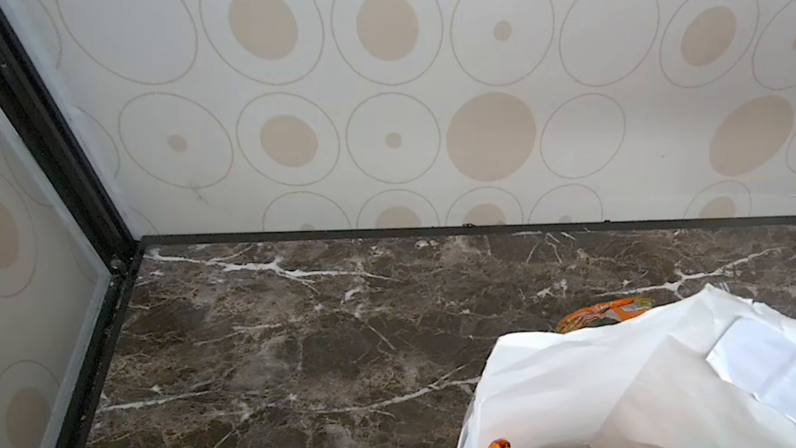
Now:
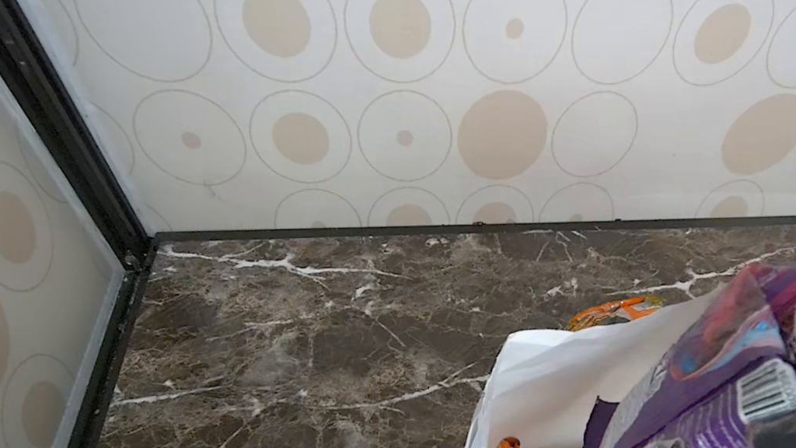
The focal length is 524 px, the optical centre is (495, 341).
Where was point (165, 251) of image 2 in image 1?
[152, 255]
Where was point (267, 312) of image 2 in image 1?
[256, 315]
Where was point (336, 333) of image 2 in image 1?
[325, 336]
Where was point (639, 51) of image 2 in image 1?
[626, 54]
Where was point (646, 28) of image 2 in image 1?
[633, 30]
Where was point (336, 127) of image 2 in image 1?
[324, 130]
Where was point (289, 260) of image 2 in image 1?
[277, 264]
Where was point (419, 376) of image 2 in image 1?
[409, 378]
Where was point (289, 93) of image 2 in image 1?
[276, 96]
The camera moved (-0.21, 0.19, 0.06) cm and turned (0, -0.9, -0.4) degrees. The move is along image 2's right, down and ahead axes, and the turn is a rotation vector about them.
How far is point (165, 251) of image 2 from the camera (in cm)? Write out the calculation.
In image 1: (152, 255)
Lens distortion: small
Corrected for the turn = (152, 255) rotated by (0, 0.9, 0.4) degrees = (164, 254)
Disparity in y = 254 - 251 = 3 px, too small to triangulate
Depth ≈ 58.8 cm
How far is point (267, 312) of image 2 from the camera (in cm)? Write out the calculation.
In image 1: (256, 315)
Lens distortion: small
Corrected for the turn = (256, 315) rotated by (0, 0.9, 0.4) degrees = (266, 314)
Disparity in y = 314 - 312 = 2 px, too small to triangulate
Depth ≈ 55.5 cm
